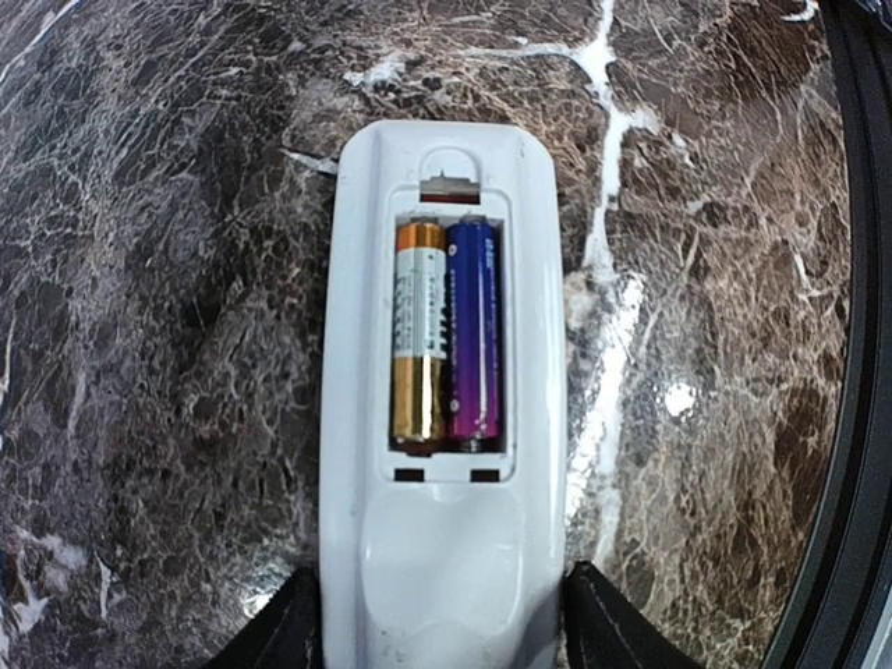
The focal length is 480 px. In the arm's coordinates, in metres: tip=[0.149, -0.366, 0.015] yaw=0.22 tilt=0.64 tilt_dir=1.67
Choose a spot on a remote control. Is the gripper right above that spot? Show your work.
Remote control: pixel (443, 558)
Going straight down, the gripper lands at: (446, 590)
Gap right in the picture ≈ -0.002 m
Gap up in the picture ≈ 0.012 m
Picture right, in the arm's axes = (cos(yaw), sin(yaw)) = (cos(0.22), sin(0.22)) = (0.976, 0.218)
Picture up, in the arm's axes = (-sin(yaw), cos(yaw)) = (-0.218, 0.976)
Move = gap right × picture right + gap up × picture up = -0.002 × (0.976, 0.218) + 0.012 × (-0.218, 0.976) = (-0.005, 0.011) m
Target = tip + move = (0.149, -0.366) + (-0.005, 0.011) = (0.144, -0.355) m
Length of the move = √((-0.005)² + 0.011²) = 0.012 m
Lined up (within 0.02 m)? 0.012 < 0.02, so yes
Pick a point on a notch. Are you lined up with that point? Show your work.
Notch: pixel (446, 174)
Going straight down, the gripper lands at: (446, 590)
Gap right in the picture ≈ 0.001 m
Gap up in the picture ≈ 0.087 m
Picture right, in the arm's axes = (cos(yaw), sin(yaw)) = (cos(0.22), sin(0.22)) = (0.976, 0.218)
Picture up, in the arm's axes = (-sin(yaw), cos(yaw)) = (-0.218, 0.976)
Move = gap right × picture right + gap up × picture up = 0.001 × (0.976, 0.218) + 0.087 × (-0.218, 0.976) = (-0.018, 0.085) m
Target = tip + move = (0.149, -0.366) + (-0.018, 0.085) = (0.131, -0.281) m
Length of the move = √((-0.018)² + 0.085²) = 0.087 m
Lined up (within 0.02 m)? 0.087 ≥ 0.02, so no
